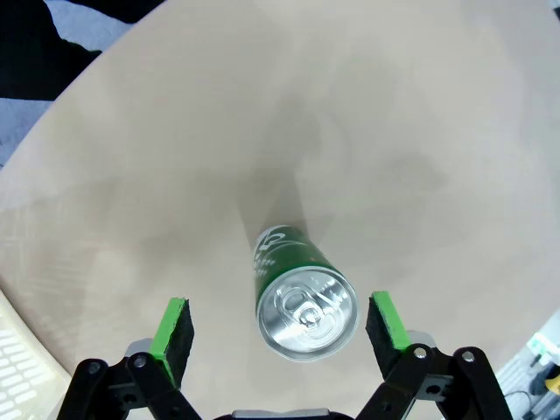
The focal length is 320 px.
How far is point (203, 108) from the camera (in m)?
0.256
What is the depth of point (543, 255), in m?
0.306
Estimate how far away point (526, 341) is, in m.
0.329
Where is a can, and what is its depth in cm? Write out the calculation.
Pixel: (306, 299)
Edge pixels: (256, 295), (353, 290)
Span in pixels = sqrt((353 - 256)**2 + (295 - 290)**2) = 97 px
Actual span ~ 4.8 cm
Distance from the camera = focal length * actual span / span in pixels = 320 * 4.8 / 97 = 15.8 cm
